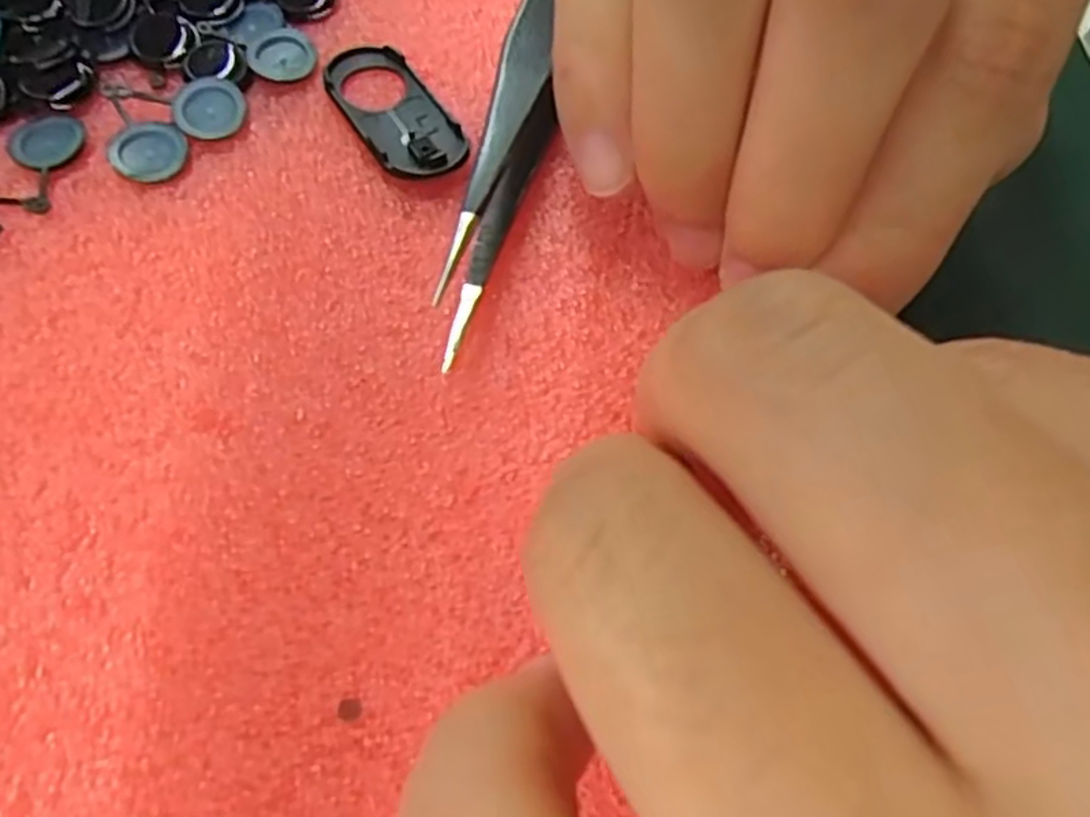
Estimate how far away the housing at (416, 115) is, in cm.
12.4
